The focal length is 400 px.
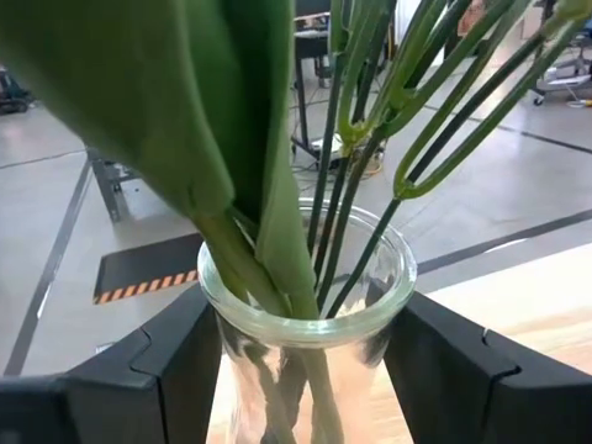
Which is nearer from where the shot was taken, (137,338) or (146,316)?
(137,338)

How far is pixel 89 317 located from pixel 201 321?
195.7 centimetres

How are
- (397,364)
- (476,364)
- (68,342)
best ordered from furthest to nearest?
(68,342)
(397,364)
(476,364)

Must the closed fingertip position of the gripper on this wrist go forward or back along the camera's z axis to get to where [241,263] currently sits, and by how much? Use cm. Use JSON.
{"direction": "back", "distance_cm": 3.4}

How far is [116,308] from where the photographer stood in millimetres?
1813

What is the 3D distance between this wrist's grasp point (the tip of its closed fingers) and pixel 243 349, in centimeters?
2.9

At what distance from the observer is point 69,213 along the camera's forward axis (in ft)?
9.078

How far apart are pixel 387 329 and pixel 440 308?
0.012 metres

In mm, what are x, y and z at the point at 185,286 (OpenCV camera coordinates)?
(-557, 325, 1963)

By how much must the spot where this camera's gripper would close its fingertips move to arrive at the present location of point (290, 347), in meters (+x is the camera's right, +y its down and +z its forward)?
(-0.002, 0.004, -0.031)

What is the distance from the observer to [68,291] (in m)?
1.936

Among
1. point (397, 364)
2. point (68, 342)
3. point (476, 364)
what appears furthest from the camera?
point (68, 342)

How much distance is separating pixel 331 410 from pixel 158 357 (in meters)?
0.047

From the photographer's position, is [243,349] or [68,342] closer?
[243,349]

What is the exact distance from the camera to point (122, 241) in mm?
2395

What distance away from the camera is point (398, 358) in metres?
0.091

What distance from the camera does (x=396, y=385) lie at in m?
0.092

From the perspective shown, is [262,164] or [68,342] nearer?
[262,164]

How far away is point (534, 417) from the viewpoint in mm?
53

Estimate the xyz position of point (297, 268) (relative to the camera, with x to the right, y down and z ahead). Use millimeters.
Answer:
(0, 9, 81)

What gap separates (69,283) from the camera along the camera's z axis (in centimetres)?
200.4

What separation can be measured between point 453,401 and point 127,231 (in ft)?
8.828

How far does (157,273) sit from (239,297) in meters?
2.147

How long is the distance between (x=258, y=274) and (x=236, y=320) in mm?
11

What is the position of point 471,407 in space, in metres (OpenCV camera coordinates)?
(0.028, 0.030, 0.066)

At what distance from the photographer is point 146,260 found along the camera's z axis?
218.9 centimetres

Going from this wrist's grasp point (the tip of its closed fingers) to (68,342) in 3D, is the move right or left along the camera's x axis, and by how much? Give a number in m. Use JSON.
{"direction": "left", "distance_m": 0.968}
